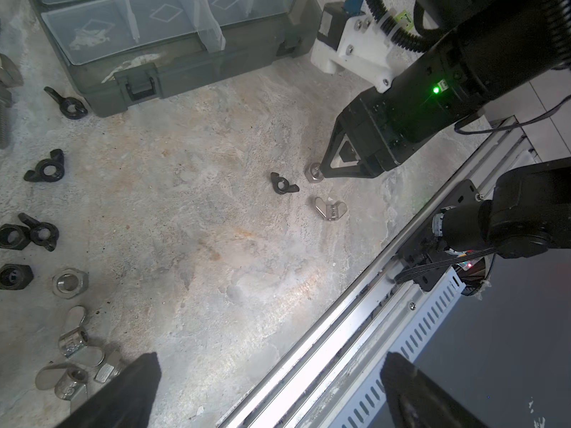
Input: Hey, if someone wanted to slide the black hex nut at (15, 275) so it lines up with the gripper, would they push it right or left in the photo?
Output: right
Input: Advancing 2 inches: do the gripper fingertips pass the black hex nut? True or false?
Output: False
